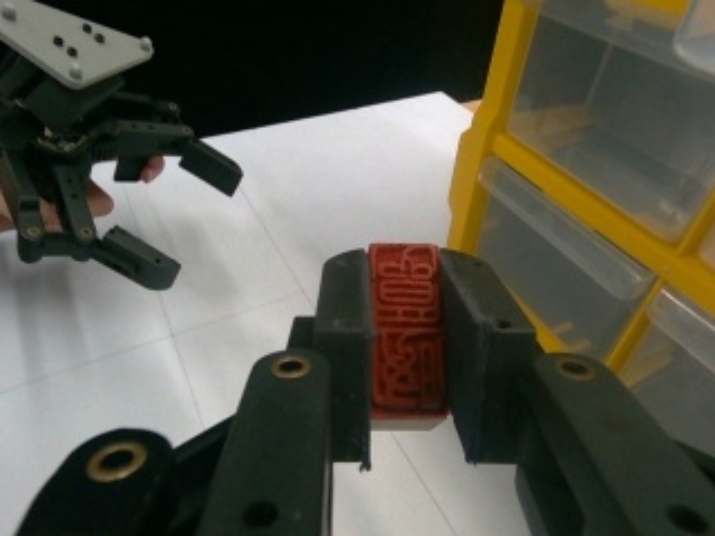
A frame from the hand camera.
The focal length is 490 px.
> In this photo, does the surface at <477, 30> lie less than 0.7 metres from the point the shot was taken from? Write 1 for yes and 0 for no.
0
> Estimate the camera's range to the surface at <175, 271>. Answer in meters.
0.251 metres
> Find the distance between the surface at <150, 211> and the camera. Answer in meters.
0.410 metres
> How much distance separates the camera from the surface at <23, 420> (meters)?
0.270 metres
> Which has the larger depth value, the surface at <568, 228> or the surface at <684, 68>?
the surface at <568, 228>
